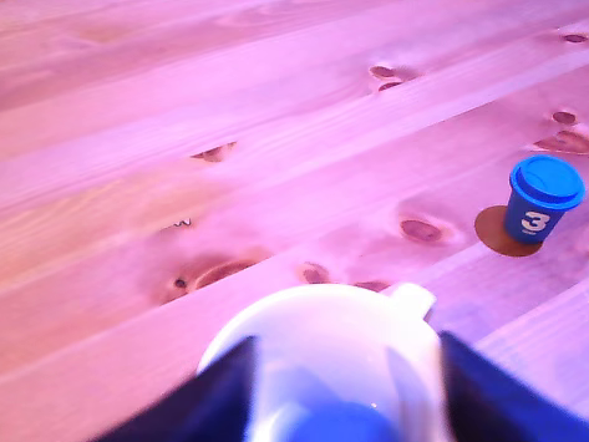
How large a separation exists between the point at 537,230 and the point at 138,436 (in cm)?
26.3

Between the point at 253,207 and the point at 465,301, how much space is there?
5.10 inches

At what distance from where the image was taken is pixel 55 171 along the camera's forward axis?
347mm

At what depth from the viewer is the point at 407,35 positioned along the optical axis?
0.448m

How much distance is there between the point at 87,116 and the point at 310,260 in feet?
0.616

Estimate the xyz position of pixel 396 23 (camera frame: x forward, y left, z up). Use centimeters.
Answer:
(46.0, -8.4, 16.3)

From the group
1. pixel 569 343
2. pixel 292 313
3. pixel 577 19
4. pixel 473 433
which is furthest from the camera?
pixel 577 19

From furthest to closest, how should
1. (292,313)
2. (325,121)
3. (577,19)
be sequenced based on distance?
1. (577,19)
2. (325,121)
3. (292,313)

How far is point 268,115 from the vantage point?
0.383 metres

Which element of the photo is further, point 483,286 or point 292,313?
point 483,286

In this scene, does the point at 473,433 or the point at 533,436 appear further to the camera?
the point at 473,433

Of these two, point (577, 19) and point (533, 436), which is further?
point (577, 19)

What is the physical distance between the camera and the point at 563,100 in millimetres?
395

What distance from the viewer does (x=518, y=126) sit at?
375 millimetres

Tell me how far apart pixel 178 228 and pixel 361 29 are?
240 millimetres

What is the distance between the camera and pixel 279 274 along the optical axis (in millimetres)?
297

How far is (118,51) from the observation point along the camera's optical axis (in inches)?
16.90

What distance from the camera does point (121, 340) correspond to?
272 mm

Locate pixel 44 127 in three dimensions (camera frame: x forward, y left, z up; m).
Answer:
(0.373, 0.161, 0.060)

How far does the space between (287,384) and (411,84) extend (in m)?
0.276

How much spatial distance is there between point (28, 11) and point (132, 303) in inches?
12.03

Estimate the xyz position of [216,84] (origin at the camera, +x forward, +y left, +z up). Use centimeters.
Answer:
(40.4, 5.6, 9.8)

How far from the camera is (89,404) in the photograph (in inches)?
9.92
